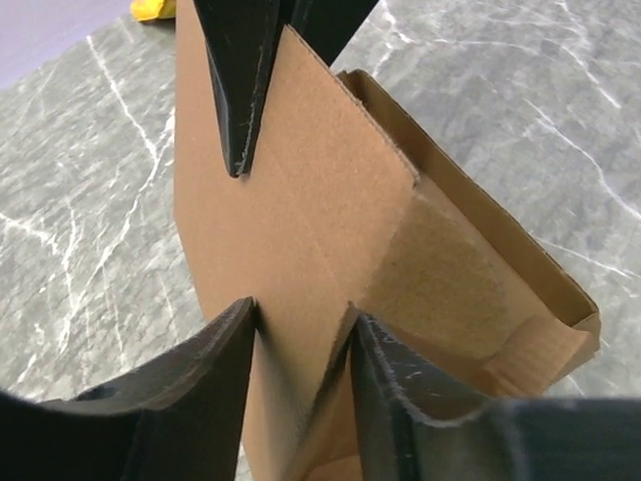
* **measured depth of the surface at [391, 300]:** 9.5 centimeters.
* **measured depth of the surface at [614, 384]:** 19.6 centimeters.
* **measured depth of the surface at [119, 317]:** 28.2 centimeters.
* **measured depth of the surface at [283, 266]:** 12.1 centimeters.
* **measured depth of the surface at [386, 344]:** 10.4 centimeters.
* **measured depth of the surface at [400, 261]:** 8.7 centimeters.
